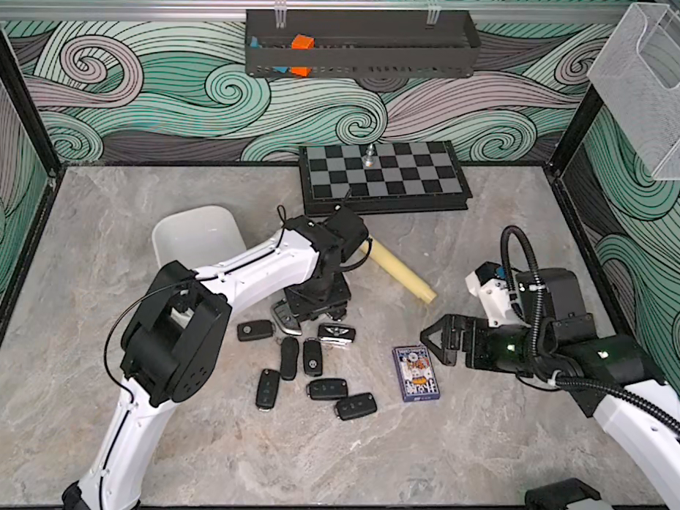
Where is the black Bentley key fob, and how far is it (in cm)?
(329, 332), 95.2 cm
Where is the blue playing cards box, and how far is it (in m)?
(413, 364), 0.903 m
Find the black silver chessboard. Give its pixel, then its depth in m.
(351, 178), 1.163 m
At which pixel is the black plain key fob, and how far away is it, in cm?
(290, 345), 93.6 cm
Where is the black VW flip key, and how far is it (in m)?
(314, 355), 0.925 m
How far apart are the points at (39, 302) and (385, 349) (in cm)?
64.7
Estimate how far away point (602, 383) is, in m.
0.51
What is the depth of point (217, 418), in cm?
86.6
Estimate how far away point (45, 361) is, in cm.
92.7
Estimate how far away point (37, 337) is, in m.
0.96
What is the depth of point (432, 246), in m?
1.09
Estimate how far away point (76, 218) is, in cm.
114.2
